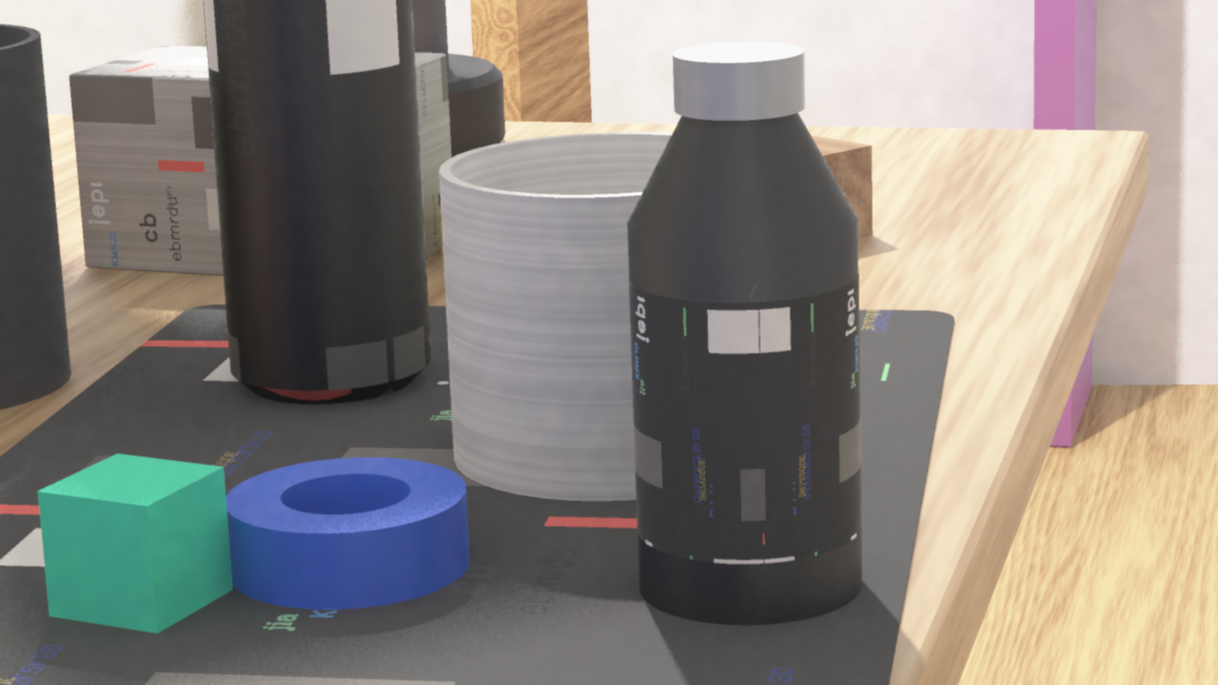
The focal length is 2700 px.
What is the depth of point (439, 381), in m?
0.828
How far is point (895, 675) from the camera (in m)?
0.590
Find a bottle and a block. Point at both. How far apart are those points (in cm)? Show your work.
Bottle: pixel (745, 352), depth ≈ 60.2 cm
Block: pixel (135, 542), depth ≈ 62.3 cm
Difference across the image ≈ 14.7 cm
Depth difference = 62.3 - 60.2 = 2.1 cm
Total distance = √(difference across the image² + depth difference²) = √(14.7² + 2.1²) = 14.8 cm
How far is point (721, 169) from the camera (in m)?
0.600
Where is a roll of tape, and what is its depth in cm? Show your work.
Position in the image: (349, 548)
Edges: (230, 541), (467, 524)
Apparent span = √((467 - 230)² + (541 - 524)²) = 238 px
Real span ≈ 5.7 cm
Distance from the camera = focal length · real span / apparent span = 2700 · 5.7 / 238 = 64.7 cm
